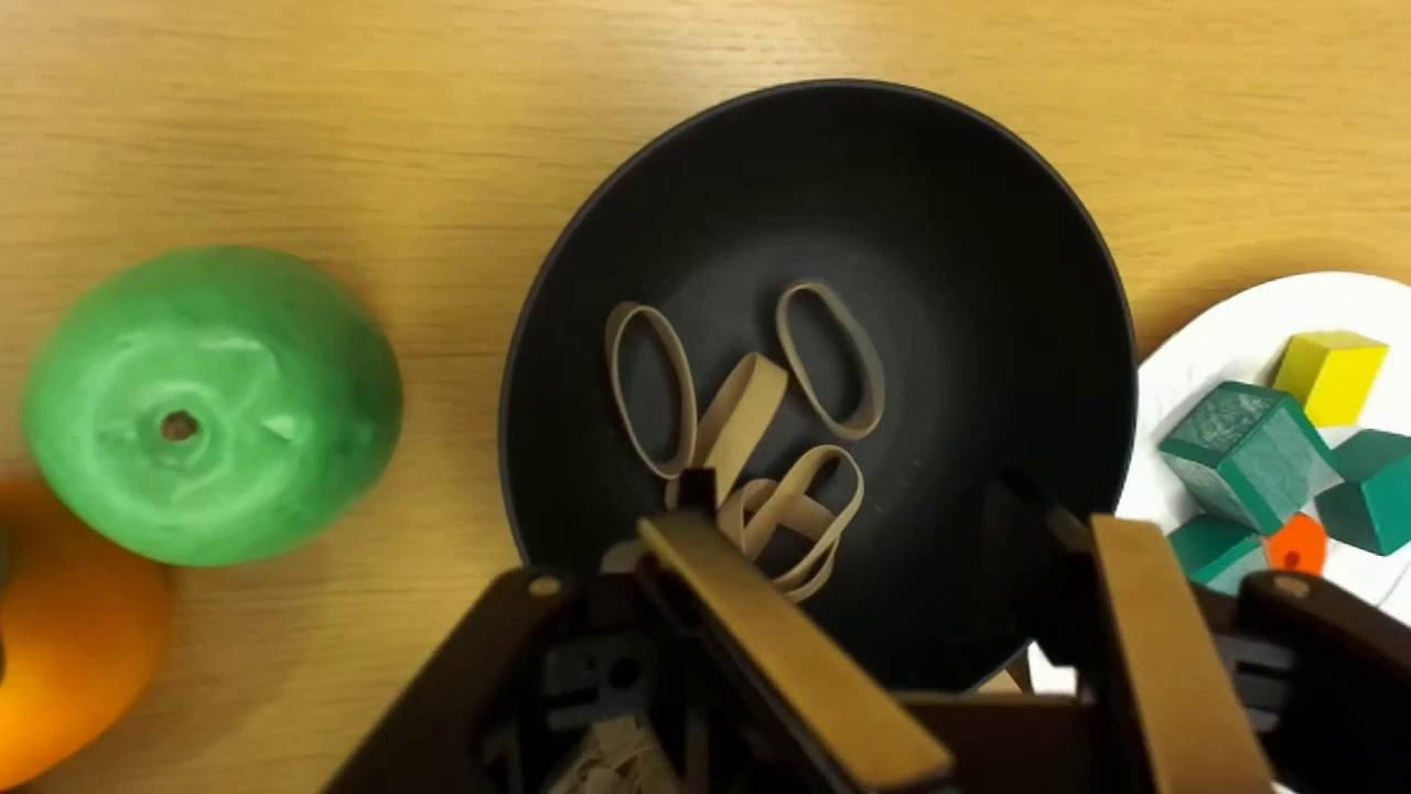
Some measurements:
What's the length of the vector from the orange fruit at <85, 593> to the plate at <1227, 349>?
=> 35.6 centimetres.
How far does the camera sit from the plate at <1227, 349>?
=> 28.9 centimetres.
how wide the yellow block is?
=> 3.2 centimetres.
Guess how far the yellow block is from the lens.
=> 28.4 centimetres.
